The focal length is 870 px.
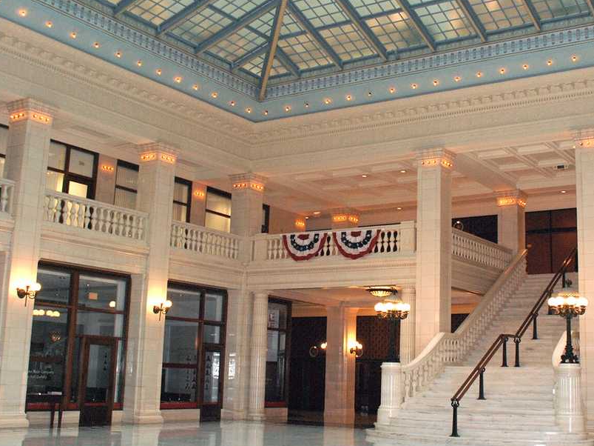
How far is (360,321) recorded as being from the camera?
31.9 meters

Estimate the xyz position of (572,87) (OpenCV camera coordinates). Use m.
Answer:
(6.51, -3.19, 20.17)

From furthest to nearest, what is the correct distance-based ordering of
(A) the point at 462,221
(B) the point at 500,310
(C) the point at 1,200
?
(A) the point at 462,221 > (B) the point at 500,310 > (C) the point at 1,200

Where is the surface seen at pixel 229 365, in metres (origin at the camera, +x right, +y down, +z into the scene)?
(-1.86, 3.97, 24.83)

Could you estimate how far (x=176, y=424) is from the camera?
21.6 meters

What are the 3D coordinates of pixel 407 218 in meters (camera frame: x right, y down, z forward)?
(3.75, -0.16, 29.51)

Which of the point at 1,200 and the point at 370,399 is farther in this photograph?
the point at 370,399

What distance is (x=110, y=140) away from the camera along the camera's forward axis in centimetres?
2282

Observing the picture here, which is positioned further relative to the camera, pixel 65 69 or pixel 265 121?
pixel 265 121

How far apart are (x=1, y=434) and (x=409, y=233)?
10.7m

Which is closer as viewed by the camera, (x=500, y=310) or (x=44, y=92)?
(x=44, y=92)

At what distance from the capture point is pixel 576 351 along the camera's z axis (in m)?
19.5

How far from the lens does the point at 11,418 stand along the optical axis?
18.6 m

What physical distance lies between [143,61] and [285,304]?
9607 millimetres

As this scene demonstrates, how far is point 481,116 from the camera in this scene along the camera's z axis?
853 inches

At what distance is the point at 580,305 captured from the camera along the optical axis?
17.6m

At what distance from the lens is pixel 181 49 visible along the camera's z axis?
74.3 feet

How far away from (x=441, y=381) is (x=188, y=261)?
7679 millimetres

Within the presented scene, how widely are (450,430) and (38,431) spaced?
26.9ft

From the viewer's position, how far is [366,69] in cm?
2317

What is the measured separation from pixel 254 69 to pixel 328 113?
8.45 feet

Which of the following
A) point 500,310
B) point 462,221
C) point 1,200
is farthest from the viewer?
point 462,221

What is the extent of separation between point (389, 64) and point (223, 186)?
7.04m
